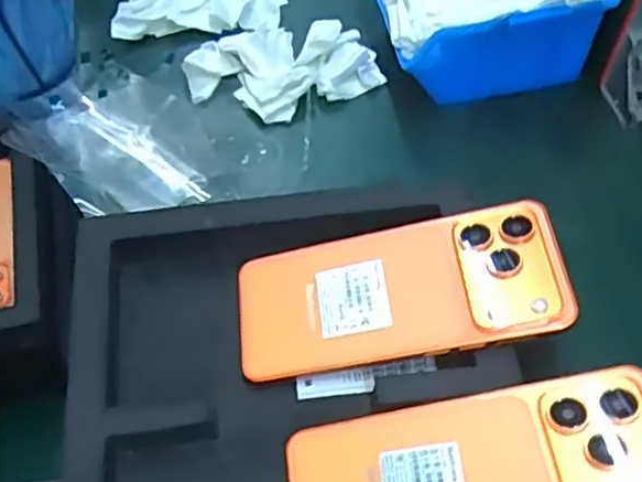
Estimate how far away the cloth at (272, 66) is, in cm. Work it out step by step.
Opposite edges: (190, 96), (375, 53)
Physical span across the view ≈ 13.2 cm
Apparent span = √((375 - 190)² + (96 - 53)²) = 190 px
Focal length ≈ 680 px
Distance = focal length · physical span / apparent span = 680 · 13.2 / 190 = 47.2 cm
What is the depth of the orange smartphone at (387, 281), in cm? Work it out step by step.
Opposite edges: (238, 328), (563, 262)
Physical span across the view ≈ 17.1 cm
Apparent span = √((563 - 238)² + (328 - 262)²) = 332 px
Distance = focal length · physical span / apparent span = 680 · 17.1 / 332 = 35.0 cm
